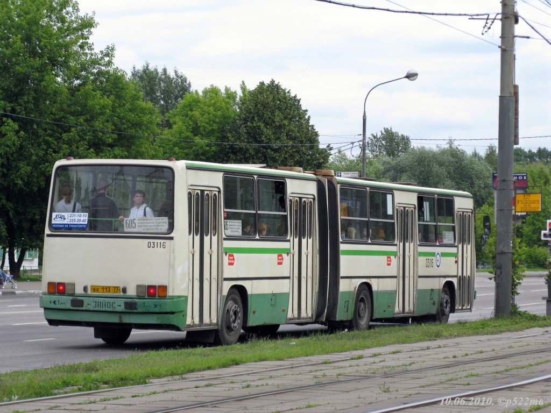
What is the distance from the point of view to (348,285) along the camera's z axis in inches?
757

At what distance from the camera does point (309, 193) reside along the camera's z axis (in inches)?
728

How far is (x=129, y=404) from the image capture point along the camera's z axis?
9.02m

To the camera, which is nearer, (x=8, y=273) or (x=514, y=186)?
(x=514, y=186)

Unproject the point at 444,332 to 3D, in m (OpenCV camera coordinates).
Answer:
(3.21, 2.39, 17.94)

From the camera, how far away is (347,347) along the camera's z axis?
14.9 metres

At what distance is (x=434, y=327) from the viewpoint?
19.2m

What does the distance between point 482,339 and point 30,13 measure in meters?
33.3

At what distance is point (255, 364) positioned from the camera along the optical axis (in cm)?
1288

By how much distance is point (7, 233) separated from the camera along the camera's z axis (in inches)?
1729

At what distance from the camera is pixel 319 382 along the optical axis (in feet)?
35.4

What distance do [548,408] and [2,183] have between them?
3641cm

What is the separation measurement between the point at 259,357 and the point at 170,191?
126 inches

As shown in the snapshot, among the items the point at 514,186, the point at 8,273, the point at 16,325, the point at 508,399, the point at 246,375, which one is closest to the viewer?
the point at 508,399

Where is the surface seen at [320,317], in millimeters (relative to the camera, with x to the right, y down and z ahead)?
(886, 2181, 18641)

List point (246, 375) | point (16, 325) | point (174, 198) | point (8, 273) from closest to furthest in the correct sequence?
1. point (246, 375)
2. point (174, 198)
3. point (16, 325)
4. point (8, 273)

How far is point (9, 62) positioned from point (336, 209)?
93.4ft

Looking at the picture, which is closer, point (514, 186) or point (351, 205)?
point (351, 205)

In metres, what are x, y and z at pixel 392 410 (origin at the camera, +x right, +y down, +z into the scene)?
(1.05, 1.83, 8.46)

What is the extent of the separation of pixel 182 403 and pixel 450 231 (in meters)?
15.5

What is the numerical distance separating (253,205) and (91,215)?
299cm

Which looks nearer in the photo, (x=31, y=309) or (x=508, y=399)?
(x=508, y=399)

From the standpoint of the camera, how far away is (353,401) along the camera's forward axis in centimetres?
912
